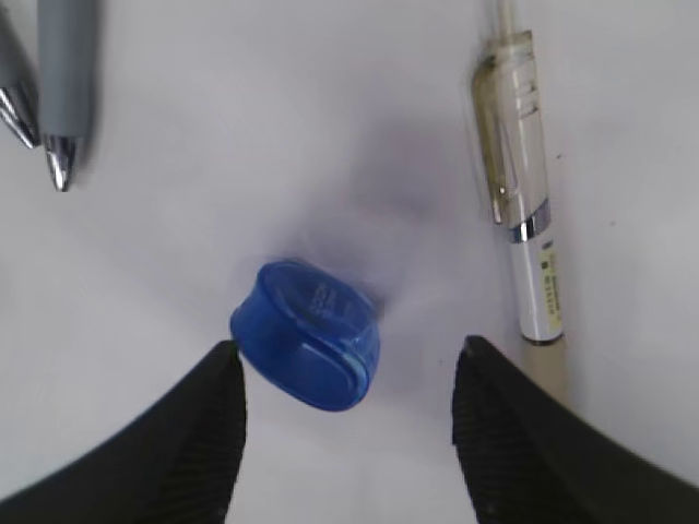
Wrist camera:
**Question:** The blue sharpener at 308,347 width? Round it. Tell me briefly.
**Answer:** The span of the blue sharpener at 308,347 from edge to edge is 4 cm.

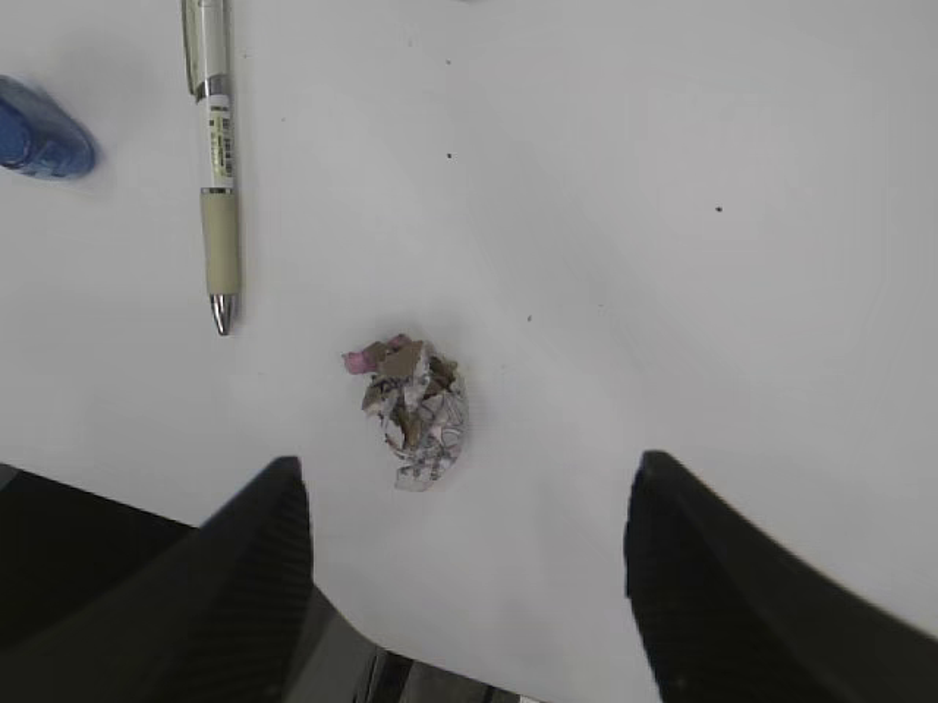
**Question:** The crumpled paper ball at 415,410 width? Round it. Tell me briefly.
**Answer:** The span of the crumpled paper ball at 415,410 from edge to edge is 3 cm.

